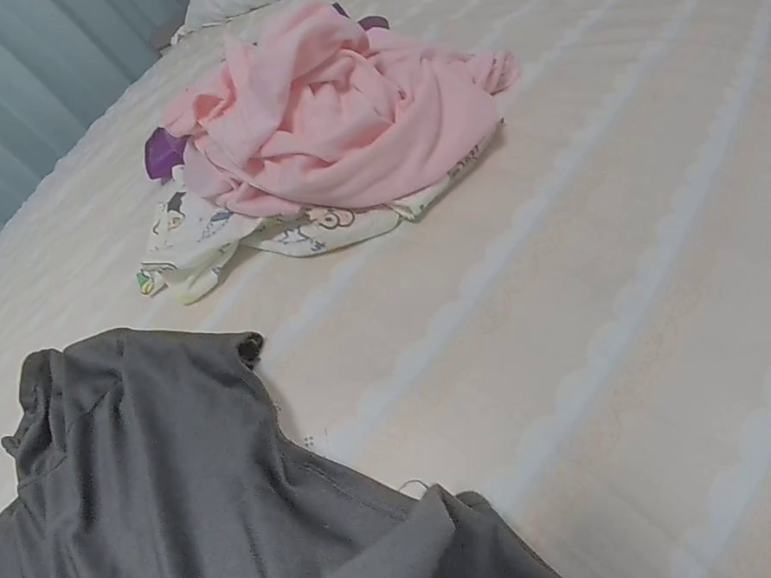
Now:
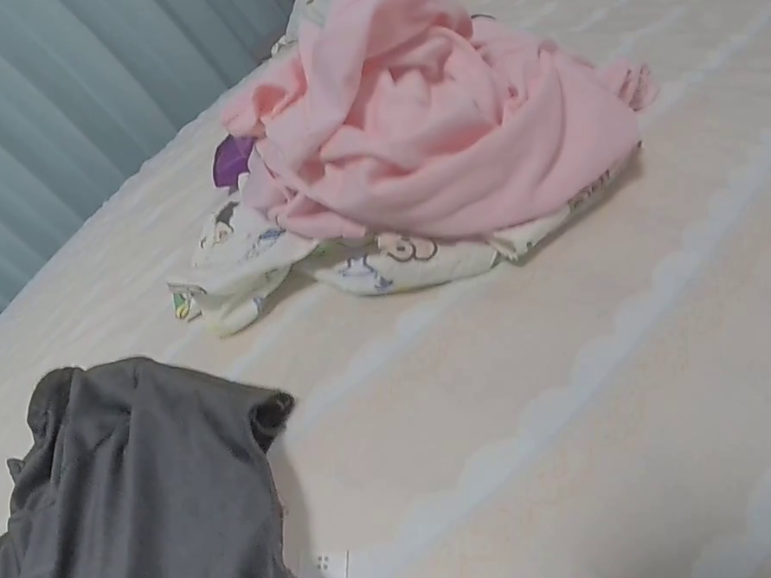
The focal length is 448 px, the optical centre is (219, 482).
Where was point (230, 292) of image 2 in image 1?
[194, 266]
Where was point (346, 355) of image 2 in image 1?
[296, 302]
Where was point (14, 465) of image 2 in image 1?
[8, 442]
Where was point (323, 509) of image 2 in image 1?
[301, 408]
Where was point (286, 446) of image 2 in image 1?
[263, 370]
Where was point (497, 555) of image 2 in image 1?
[427, 411]
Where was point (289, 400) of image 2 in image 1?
[260, 338]
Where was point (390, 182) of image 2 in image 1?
[317, 171]
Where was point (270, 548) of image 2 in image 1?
[272, 436]
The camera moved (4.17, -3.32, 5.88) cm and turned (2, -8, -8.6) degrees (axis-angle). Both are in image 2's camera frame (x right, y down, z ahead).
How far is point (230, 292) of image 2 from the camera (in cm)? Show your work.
Match in image 1: (194, 266)
Lens distortion: too large to triangulate
Estimated depth ≈ 25.3 cm
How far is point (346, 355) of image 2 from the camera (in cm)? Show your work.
Match in image 1: (296, 302)
Lens distortion: too large to triangulate
Estimated depth ≈ 20.8 cm
